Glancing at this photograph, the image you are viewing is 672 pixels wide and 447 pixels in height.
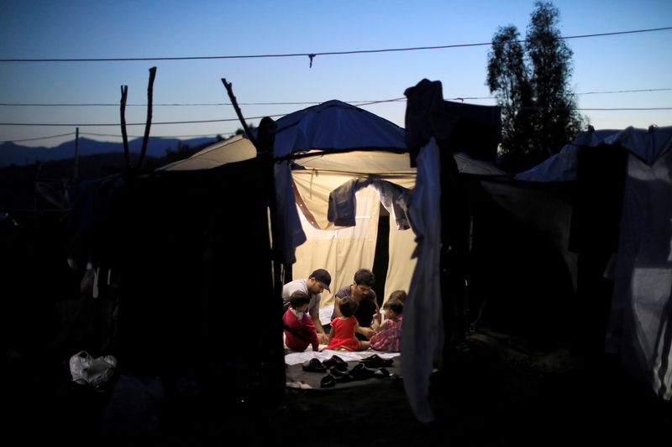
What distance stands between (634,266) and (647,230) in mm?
350

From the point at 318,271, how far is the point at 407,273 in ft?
6.94

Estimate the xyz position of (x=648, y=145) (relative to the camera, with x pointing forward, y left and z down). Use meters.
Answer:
(4.33, -2.76, -0.69)

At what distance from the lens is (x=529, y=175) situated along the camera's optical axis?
5090 mm

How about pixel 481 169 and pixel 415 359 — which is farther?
pixel 481 169

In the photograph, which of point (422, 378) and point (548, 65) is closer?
point (422, 378)

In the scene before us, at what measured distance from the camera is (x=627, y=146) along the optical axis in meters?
4.38

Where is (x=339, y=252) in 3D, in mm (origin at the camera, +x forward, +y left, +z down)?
(9055, -70, 528)

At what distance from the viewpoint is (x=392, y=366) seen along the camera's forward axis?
583 cm

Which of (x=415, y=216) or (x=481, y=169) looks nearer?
(x=415, y=216)

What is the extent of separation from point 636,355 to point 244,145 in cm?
535

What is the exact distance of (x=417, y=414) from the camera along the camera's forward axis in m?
3.87

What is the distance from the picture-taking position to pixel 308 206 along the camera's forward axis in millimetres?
7520

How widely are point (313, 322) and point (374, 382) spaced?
254 centimetres

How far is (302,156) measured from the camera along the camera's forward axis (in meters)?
5.27

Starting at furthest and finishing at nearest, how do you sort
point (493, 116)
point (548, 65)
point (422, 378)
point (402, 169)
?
point (548, 65)
point (402, 169)
point (493, 116)
point (422, 378)

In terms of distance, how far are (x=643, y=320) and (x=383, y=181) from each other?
3719 mm

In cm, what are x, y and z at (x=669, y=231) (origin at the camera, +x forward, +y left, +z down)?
(437, -298, 7)

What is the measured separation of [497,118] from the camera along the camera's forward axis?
15.6ft

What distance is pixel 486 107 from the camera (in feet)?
15.5

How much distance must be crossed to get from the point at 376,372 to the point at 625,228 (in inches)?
111

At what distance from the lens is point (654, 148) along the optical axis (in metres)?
4.30

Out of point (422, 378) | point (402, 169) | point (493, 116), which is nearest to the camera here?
point (422, 378)
